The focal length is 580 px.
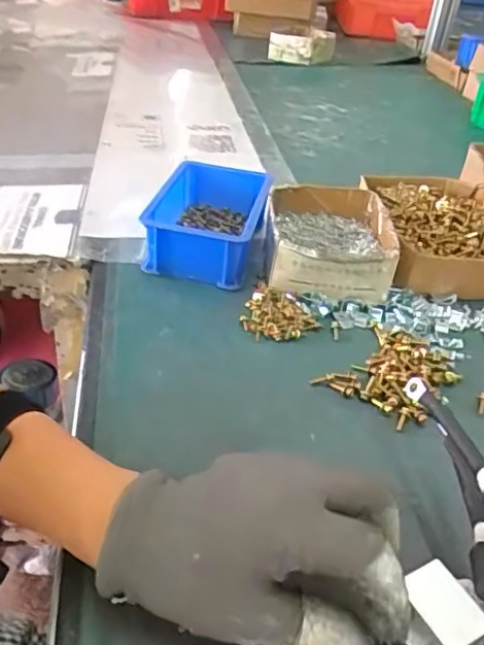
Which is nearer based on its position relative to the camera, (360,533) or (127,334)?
(360,533)

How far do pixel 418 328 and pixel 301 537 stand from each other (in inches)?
10.96

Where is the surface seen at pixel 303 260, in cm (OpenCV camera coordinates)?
(5.0, -5.2, 47.6)

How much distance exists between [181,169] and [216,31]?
0.98 meters

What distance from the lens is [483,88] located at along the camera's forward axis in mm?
887

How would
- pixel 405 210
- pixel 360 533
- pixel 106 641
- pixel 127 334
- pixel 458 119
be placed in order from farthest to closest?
pixel 458 119
pixel 405 210
pixel 127 334
pixel 106 641
pixel 360 533

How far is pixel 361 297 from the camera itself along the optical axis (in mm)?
506

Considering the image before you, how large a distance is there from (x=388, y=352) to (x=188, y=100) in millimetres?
720

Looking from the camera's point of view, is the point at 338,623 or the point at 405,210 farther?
the point at 405,210

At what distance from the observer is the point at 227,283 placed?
50.2 cm

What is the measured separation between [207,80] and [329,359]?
0.79 metres

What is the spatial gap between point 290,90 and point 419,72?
309 millimetres

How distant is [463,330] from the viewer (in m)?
0.49

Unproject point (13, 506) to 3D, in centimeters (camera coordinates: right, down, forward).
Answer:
(-11.1, 8.9, 28.1)

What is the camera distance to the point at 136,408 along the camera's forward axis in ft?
1.31

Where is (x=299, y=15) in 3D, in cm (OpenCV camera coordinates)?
(12.8, -68.7, 126.6)

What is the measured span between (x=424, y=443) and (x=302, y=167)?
1.670 feet

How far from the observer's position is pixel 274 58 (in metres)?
1.20

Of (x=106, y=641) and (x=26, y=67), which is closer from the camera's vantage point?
(x=106, y=641)

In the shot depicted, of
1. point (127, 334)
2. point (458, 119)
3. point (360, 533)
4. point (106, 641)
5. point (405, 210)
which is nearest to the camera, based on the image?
point (360, 533)

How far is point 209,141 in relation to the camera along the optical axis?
794 millimetres

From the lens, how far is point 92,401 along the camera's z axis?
15.81 inches

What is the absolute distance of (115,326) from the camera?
1.498 feet
